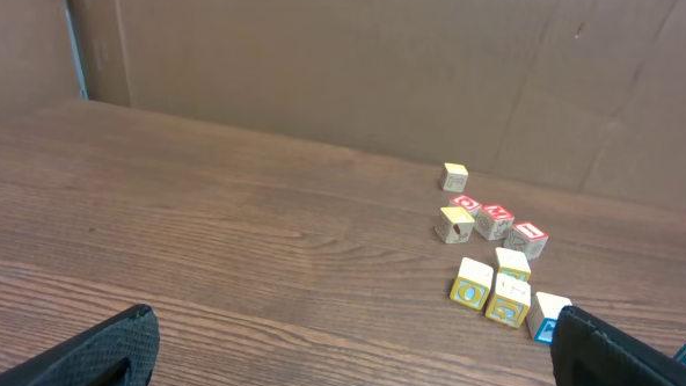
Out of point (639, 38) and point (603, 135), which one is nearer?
point (639, 38)

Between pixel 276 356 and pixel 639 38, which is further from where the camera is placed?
pixel 639 38

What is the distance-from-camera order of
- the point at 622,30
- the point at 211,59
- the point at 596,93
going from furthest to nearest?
the point at 211,59
the point at 596,93
the point at 622,30

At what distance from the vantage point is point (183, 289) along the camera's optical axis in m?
0.316

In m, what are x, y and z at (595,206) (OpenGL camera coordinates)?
(0.379, -0.021, -0.553)

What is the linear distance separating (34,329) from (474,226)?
1.389 ft

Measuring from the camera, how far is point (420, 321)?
1.044 feet

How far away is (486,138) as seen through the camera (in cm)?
58.8

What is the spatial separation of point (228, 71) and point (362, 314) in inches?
18.79

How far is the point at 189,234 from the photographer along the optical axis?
379 millimetres

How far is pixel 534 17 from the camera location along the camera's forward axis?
49.7cm

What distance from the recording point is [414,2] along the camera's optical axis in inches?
20.35

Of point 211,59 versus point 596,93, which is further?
point 211,59

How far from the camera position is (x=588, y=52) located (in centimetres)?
50.5

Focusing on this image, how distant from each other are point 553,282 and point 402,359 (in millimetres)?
206

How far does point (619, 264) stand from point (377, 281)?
30.1 centimetres

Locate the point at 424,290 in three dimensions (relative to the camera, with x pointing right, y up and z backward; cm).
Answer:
(7.7, -9.1, -35.2)

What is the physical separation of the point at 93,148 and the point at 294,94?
29.7cm

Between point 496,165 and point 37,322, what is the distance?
59.1 centimetres

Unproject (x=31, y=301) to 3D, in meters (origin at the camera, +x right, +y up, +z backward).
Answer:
(-0.235, -0.082, -0.287)

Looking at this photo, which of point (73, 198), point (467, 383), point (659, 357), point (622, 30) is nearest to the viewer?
point (659, 357)

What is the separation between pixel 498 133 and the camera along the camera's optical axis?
1.902 feet

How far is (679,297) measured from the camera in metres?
0.391
